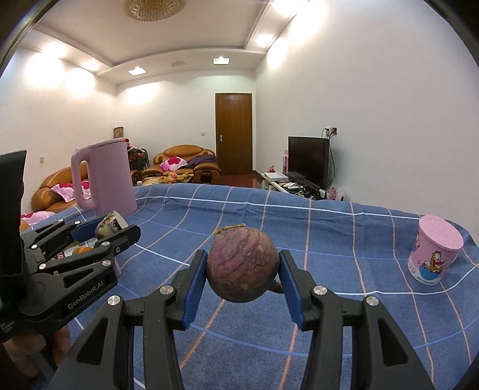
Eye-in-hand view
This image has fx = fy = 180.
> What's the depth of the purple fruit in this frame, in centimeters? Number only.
9.6
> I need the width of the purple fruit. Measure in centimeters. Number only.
4.1
